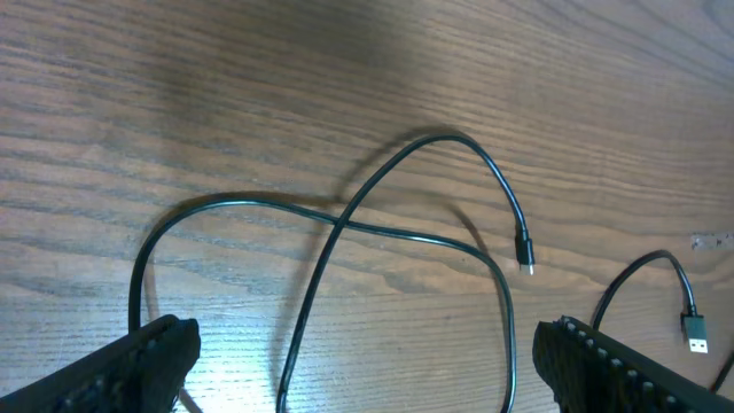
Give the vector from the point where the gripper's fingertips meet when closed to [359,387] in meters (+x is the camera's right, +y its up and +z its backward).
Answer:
(-0.005, -0.076, -0.130)

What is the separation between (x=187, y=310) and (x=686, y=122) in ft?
1.382

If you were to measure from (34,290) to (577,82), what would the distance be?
35.1 centimetres

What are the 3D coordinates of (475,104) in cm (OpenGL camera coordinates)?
(6.9, 6.7, -24.5)

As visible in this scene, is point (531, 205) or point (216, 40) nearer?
point (216, 40)

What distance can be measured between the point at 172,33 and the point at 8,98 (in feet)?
0.238

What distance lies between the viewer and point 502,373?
0.267 metres

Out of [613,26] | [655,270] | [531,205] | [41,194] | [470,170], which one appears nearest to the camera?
[41,194]

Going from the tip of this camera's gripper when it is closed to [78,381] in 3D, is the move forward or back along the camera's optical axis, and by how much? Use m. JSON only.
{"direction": "back", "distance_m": 0.033}

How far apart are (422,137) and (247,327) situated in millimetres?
150

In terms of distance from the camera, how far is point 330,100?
209mm

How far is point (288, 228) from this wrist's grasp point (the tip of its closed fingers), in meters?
0.119

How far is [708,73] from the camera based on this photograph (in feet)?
1.105

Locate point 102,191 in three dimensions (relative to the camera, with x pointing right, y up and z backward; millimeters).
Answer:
(-124, 7, -171)

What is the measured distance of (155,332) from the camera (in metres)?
0.084

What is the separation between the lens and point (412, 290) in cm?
23.5

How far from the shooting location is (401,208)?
9.03 inches

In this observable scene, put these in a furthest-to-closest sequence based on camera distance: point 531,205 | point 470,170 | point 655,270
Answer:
point 655,270
point 531,205
point 470,170

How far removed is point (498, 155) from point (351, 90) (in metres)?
0.111

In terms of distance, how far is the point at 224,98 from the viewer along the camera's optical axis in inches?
7.42

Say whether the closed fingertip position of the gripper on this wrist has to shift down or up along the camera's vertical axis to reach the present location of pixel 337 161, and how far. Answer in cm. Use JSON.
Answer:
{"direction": "up", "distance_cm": 6.0}

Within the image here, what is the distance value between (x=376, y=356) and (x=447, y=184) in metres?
0.117

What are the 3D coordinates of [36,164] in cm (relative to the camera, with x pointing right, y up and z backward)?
(-14.6, 1.9, -16.2)

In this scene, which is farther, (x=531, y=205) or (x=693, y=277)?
(x=693, y=277)

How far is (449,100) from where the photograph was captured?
0.778 ft

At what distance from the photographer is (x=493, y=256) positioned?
25.8cm
